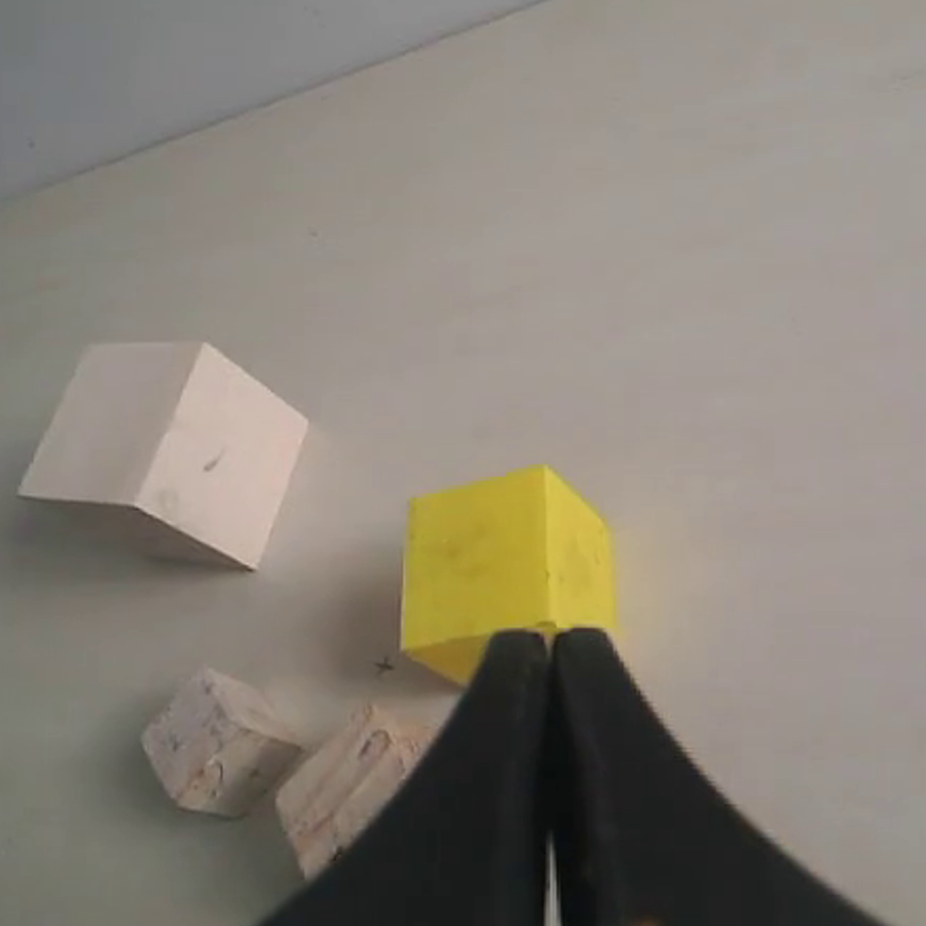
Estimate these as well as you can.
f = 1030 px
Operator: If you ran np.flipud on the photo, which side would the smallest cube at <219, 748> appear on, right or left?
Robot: Left
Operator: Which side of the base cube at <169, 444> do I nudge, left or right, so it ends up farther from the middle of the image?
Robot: Right
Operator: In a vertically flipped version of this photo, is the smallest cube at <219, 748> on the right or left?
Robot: Left
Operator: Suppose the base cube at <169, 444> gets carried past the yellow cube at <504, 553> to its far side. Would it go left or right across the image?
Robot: Right
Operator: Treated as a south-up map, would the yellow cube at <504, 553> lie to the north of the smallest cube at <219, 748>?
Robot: No
